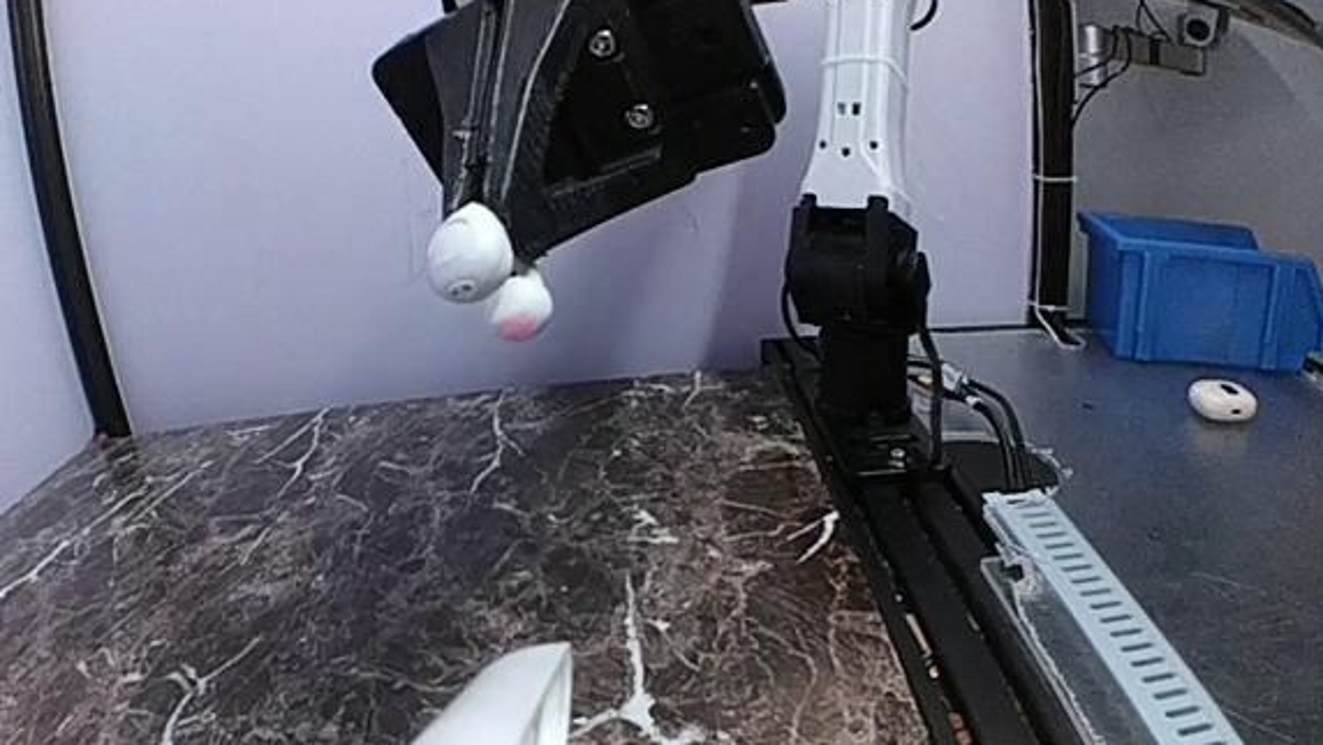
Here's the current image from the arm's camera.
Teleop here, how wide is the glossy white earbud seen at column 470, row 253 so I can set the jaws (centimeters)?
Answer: 1.6 cm
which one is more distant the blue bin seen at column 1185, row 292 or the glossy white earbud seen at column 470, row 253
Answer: The blue bin sits farther back.
